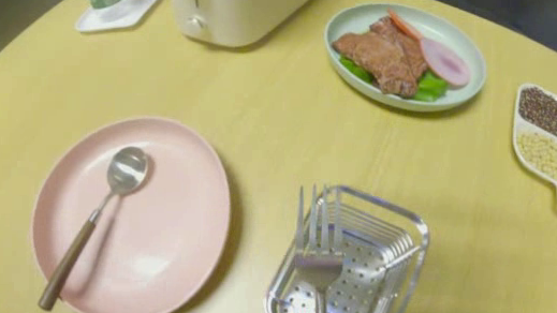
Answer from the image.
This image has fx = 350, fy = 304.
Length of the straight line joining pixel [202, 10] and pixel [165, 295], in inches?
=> 13.4 inches.
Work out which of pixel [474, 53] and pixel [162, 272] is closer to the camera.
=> Pixel [162, 272].
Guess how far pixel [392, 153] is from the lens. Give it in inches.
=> 13.2 inches.
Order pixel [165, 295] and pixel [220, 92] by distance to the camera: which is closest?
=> Pixel [165, 295].
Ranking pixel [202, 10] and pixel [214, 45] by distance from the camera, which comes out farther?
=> Pixel [214, 45].
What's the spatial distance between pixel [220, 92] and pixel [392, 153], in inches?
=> 8.0 inches.
